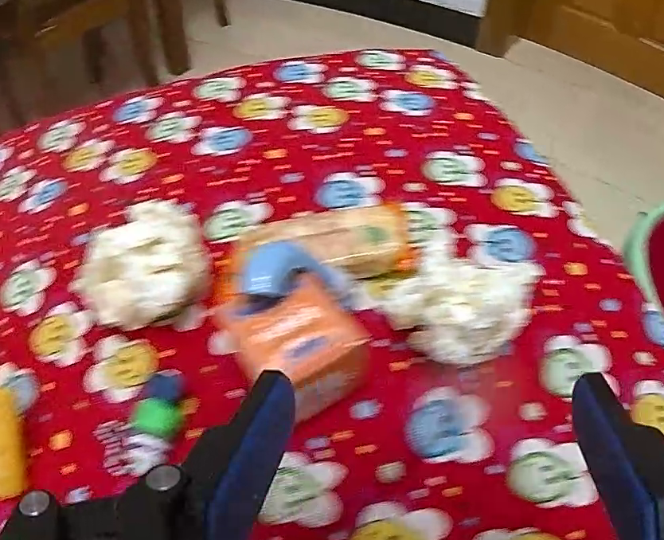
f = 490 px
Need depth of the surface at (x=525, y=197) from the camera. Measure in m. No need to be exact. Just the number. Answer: 0.29
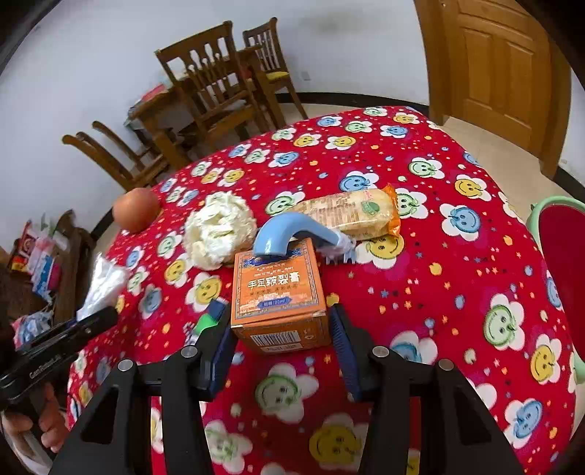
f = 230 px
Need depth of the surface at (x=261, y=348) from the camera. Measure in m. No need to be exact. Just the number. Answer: 0.11
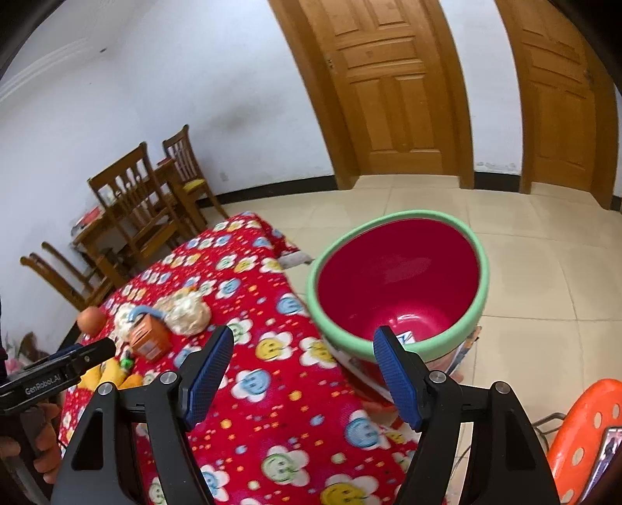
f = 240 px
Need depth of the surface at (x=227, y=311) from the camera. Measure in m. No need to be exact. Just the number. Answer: 0.29
